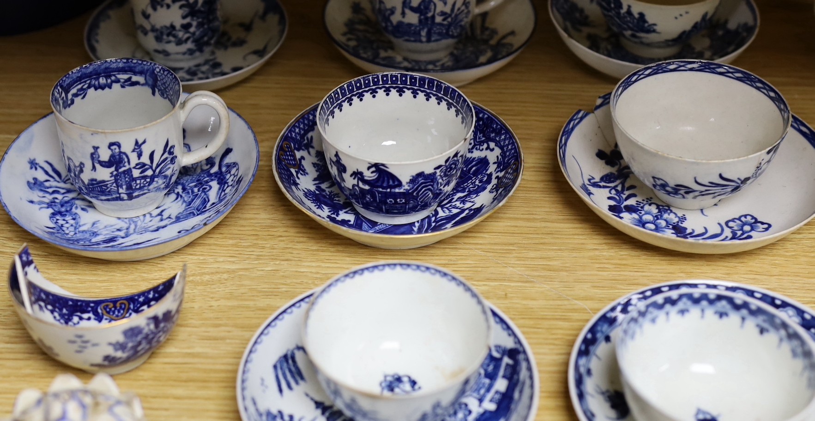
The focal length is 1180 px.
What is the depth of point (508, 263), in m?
0.579
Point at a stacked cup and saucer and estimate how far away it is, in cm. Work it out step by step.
Location: (397, 160)
Opposite edges: (272, 160), (522, 162)
Apparent span = √((522 - 272)² + (162 - 160)²) = 250 px
Physical span ≈ 12.8 cm
Distance = focal length × physical span / apparent span = 1180 × 12.8 / 250 = 60.4 cm
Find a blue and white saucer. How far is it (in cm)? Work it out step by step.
Location: (450, 214)
Opposite edges: (280, 184), (519, 182)
Apparent span = √((519 - 280)² + (184 - 182)²) = 239 px
Physical span ≈ 12.2 cm
Distance = focal length × physical span / apparent span = 1180 × 12.2 / 239 = 60.2 cm
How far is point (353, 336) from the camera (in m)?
0.519
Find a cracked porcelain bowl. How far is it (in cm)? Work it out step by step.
Location: (94, 319)
Opposite edges: (15, 306), (170, 332)
Apparent span = √((170 - 15)² + (332 - 306)²) = 157 px
Physical span ≈ 6.8 cm
Distance = focal length × physical span / apparent span = 1180 × 6.8 / 157 = 51.1 cm
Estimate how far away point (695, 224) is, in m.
0.589
